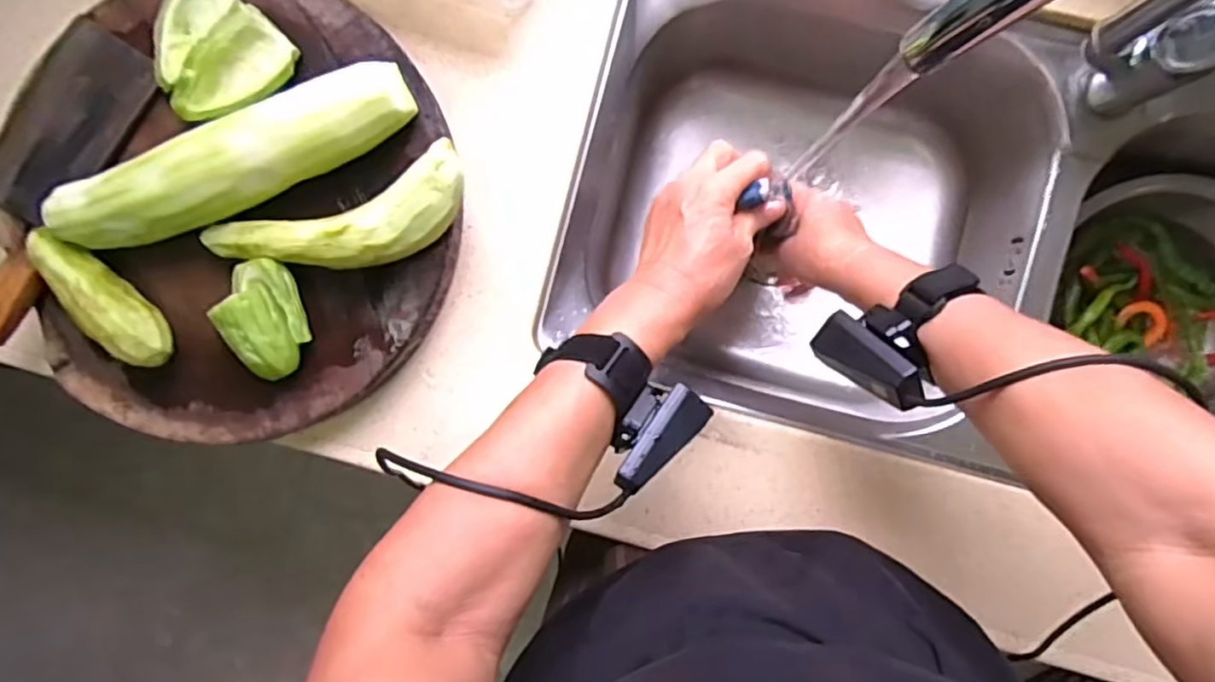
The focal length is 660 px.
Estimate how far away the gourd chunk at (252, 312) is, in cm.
50.3
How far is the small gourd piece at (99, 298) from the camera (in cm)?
50.7
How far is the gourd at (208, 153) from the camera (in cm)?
48.5
